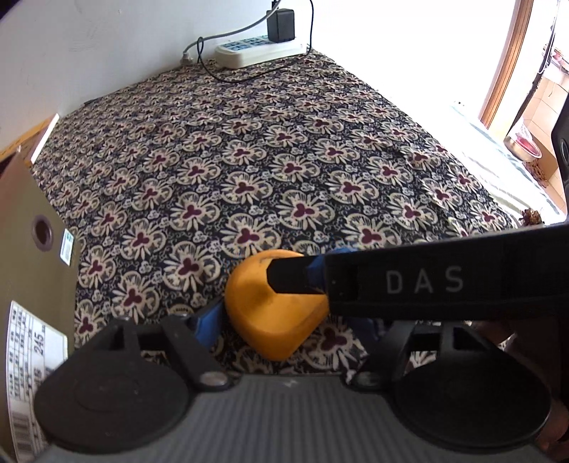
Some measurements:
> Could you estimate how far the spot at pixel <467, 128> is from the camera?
About 53.9 centimetres
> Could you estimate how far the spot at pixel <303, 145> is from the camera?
About 25.4 centimetres
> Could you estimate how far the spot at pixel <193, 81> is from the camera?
About 36.8 centimetres
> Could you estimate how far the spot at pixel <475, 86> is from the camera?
About 78.1 centimetres
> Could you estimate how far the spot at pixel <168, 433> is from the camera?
About 3.8 centimetres
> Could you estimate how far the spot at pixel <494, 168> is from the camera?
About 45.1 centimetres
